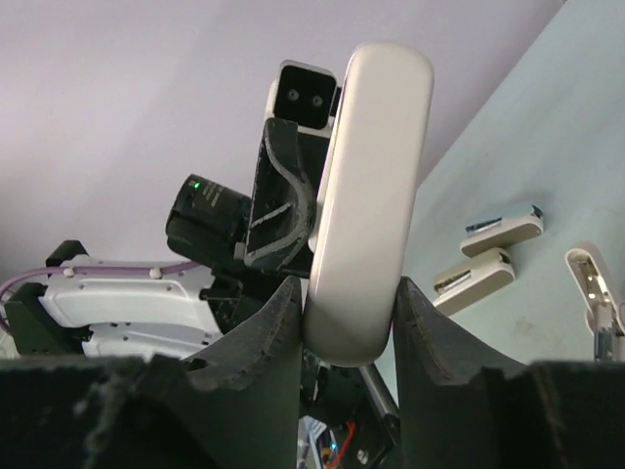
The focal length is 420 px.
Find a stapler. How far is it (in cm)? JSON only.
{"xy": [474, 278], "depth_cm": 47.4}
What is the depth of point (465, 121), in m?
0.81
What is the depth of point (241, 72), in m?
0.69
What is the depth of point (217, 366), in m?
0.07
